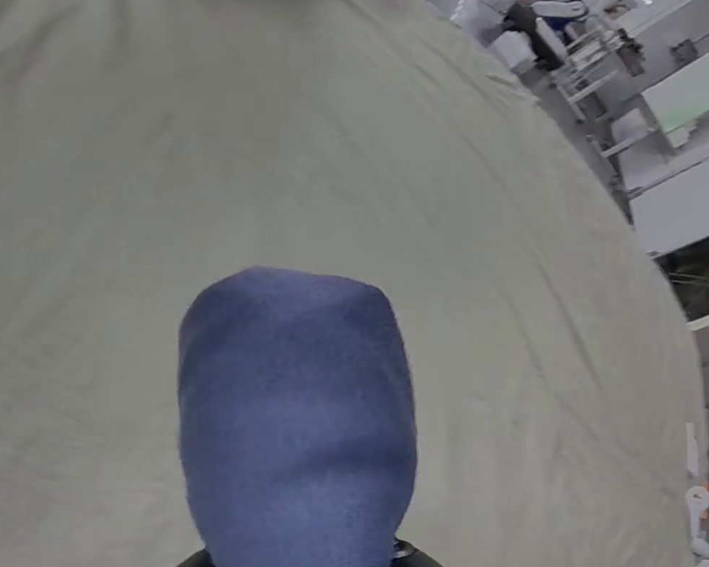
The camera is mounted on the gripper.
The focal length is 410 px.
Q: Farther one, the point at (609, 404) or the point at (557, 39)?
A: point at (557, 39)
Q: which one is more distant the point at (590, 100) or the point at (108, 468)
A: point at (590, 100)
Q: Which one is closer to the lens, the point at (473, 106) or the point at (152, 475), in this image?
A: point at (152, 475)
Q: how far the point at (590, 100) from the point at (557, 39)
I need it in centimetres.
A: 171.9
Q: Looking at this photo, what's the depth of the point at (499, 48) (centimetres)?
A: 269.1
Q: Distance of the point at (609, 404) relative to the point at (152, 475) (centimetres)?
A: 57.7
